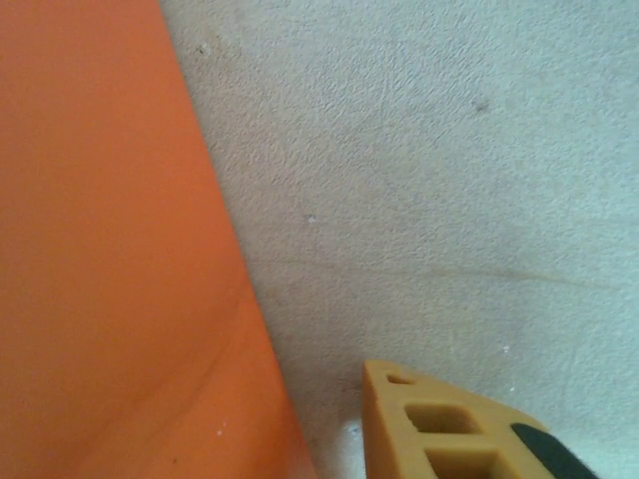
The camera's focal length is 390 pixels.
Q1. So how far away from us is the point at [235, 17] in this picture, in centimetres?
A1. It's 8.3 cm away.

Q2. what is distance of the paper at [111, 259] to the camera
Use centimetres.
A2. Approximately 7.0 cm.

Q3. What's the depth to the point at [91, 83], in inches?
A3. Around 2.8 in.

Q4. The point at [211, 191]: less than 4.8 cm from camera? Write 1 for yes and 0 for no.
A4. 0

